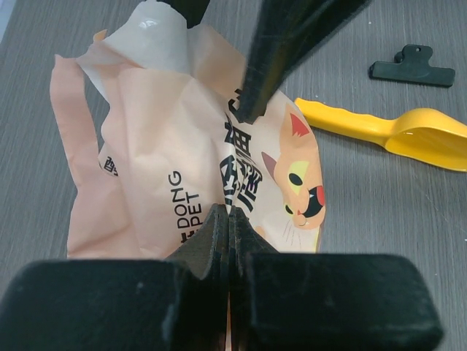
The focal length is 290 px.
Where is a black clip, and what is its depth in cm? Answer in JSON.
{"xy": [411, 69], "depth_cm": 35.4}
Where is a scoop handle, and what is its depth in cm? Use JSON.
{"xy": [363, 127], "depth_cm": 31.4}
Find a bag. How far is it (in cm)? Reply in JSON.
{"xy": [177, 155], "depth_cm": 14.1}
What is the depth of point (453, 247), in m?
0.31
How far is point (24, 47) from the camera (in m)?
0.39
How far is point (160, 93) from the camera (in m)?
0.14
